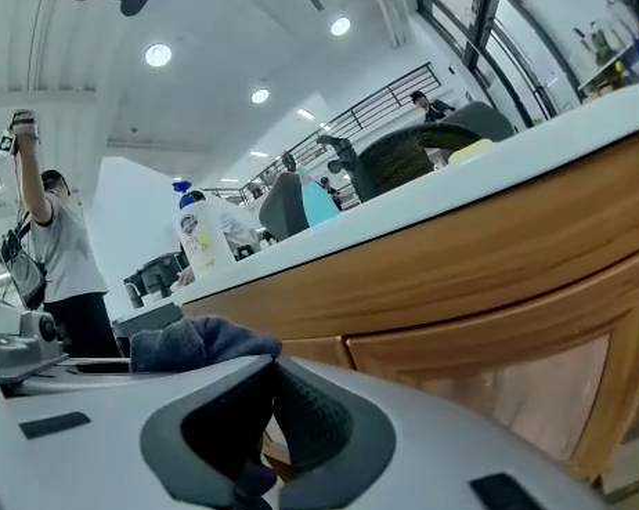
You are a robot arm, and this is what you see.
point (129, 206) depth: 270.8 centimeters
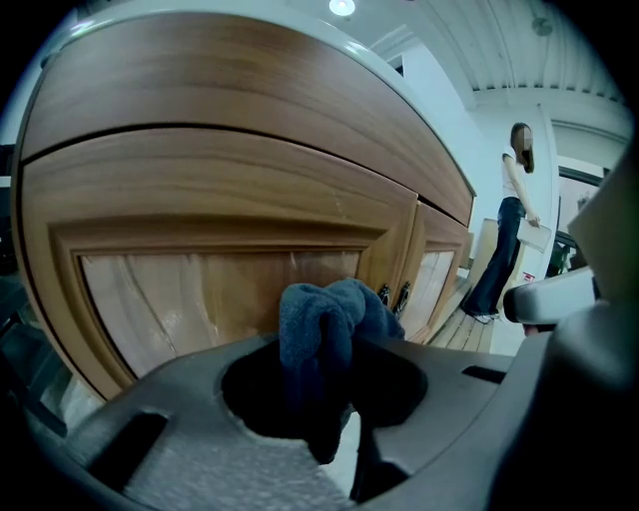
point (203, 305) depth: 6.4 centimeters
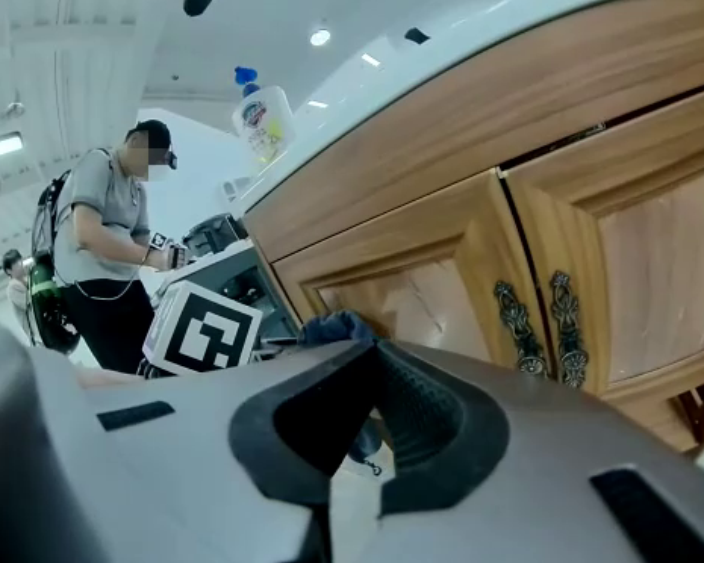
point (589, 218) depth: 9.8 centimeters
